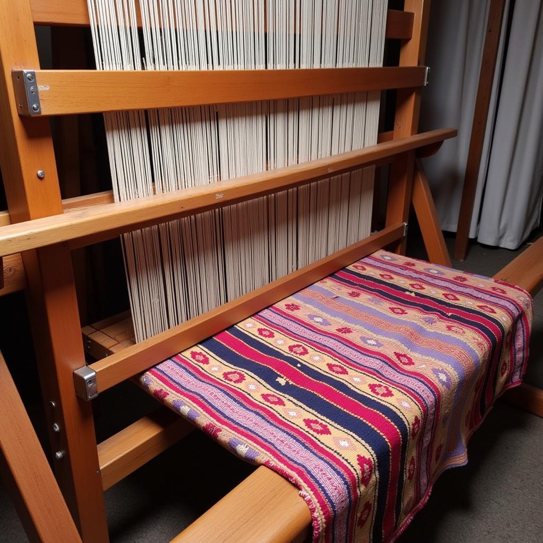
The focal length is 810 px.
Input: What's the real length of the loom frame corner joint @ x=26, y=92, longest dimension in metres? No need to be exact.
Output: around 0.1 m
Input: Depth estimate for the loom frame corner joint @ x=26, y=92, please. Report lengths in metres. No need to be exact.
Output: around 1.5 m
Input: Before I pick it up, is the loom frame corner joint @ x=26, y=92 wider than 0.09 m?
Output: nope
